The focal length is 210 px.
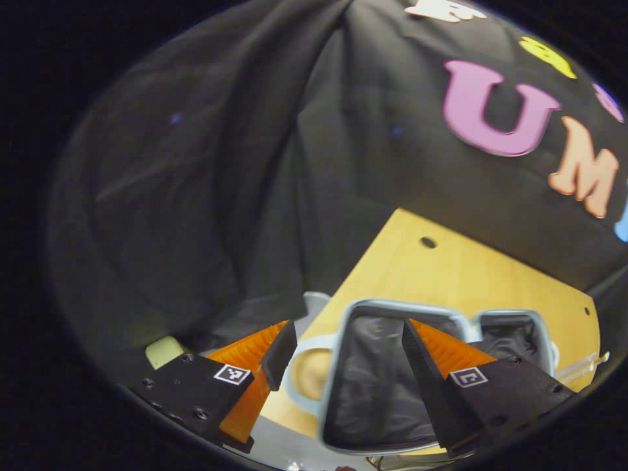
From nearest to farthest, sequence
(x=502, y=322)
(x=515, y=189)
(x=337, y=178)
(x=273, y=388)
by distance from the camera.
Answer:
(x=273, y=388), (x=502, y=322), (x=515, y=189), (x=337, y=178)

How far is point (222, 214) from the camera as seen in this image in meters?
0.560

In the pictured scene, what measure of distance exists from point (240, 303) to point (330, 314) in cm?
57.9

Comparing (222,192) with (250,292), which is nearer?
(222,192)

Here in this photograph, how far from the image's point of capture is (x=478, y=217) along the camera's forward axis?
0.491 meters

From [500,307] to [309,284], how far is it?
2.967 ft

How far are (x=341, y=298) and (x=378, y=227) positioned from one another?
1.552 feet

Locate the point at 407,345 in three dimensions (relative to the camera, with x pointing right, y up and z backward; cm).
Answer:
(5.8, -8.4, -11.0)

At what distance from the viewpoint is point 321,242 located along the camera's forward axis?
2.903 ft

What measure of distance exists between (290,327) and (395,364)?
0.690 feet

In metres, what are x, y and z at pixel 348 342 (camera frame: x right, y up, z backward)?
(0.043, -0.171, -0.257)

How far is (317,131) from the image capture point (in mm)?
589

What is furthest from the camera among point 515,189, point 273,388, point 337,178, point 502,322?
point 337,178

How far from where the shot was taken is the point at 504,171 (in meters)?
0.359

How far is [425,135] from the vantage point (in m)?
0.448

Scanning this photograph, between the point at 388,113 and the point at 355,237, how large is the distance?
1.783 ft

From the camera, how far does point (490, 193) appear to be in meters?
0.422

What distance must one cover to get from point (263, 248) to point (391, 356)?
23.62 inches

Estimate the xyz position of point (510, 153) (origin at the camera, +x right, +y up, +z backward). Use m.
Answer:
(0.480, 0.251, -0.312)

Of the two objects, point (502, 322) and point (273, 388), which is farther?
point (502, 322)

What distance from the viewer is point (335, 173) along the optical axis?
2.204 ft

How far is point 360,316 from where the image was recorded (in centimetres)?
28.9

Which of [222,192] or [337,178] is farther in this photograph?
[337,178]
